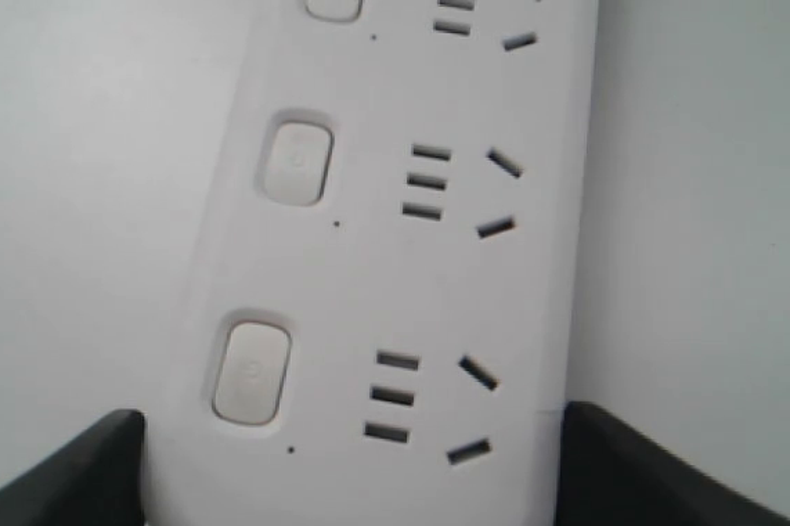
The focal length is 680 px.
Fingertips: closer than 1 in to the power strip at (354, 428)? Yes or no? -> yes
